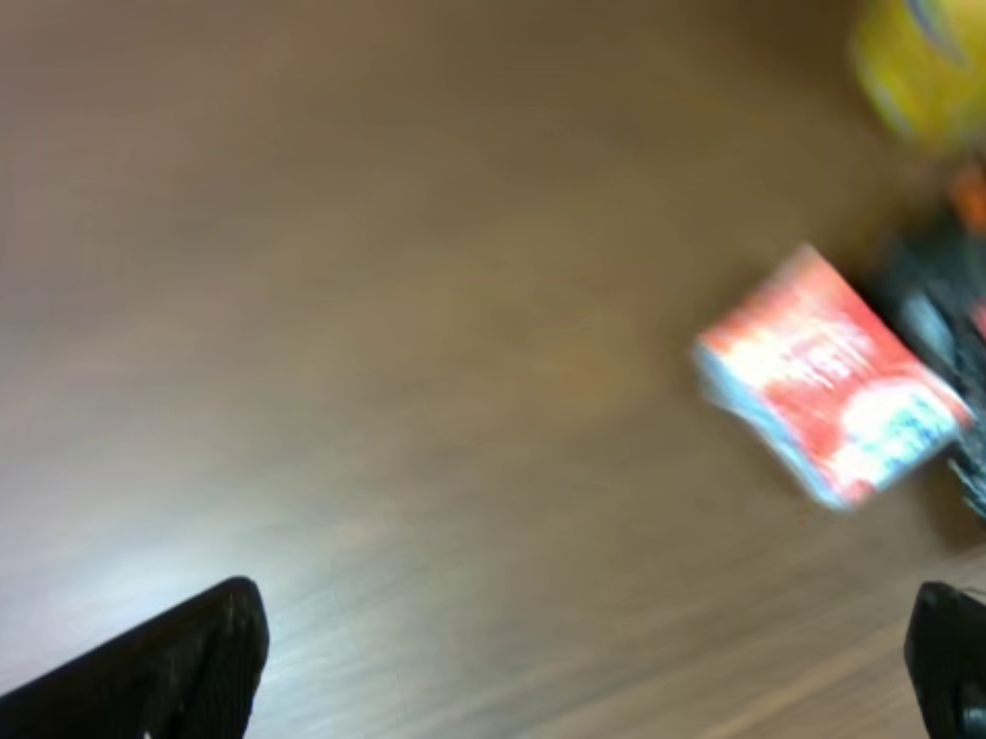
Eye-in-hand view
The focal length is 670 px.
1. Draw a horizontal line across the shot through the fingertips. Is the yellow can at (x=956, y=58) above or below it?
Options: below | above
above
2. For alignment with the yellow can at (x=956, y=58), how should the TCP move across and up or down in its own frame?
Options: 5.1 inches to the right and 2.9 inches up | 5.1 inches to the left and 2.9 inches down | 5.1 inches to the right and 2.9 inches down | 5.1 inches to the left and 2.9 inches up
5.1 inches to the right and 2.9 inches up
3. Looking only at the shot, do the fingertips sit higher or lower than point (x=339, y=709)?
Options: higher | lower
higher
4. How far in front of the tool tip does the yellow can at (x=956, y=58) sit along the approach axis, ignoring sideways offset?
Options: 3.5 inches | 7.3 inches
7.3 inches
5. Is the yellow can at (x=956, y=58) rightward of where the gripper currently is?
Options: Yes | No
Yes
